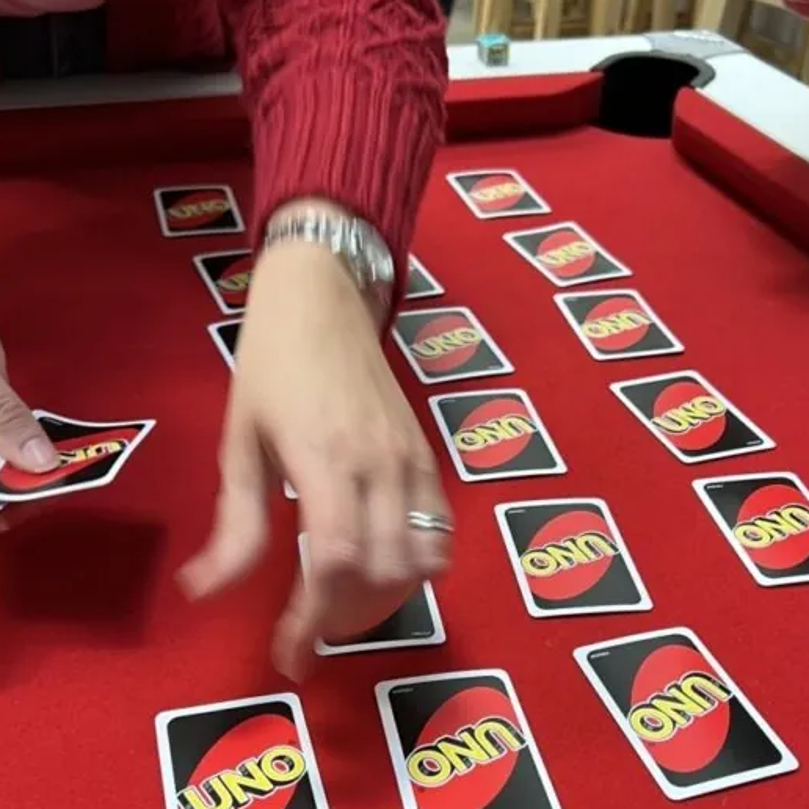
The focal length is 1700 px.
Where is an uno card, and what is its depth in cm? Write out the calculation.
Position in the image: (682, 714)
Endpoints: (599, 643), (770, 778)
Span in pixels = √((770 - 599)² + (778 - 643)²) = 218 px
Actual span ≈ 9.8 cm
Distance from the camera = focal length × actual span / span in pixels = 1700 × 9.8 / 218 = 76.4 cm
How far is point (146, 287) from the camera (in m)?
1.082
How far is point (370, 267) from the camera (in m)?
0.841
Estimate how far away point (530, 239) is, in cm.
115.3
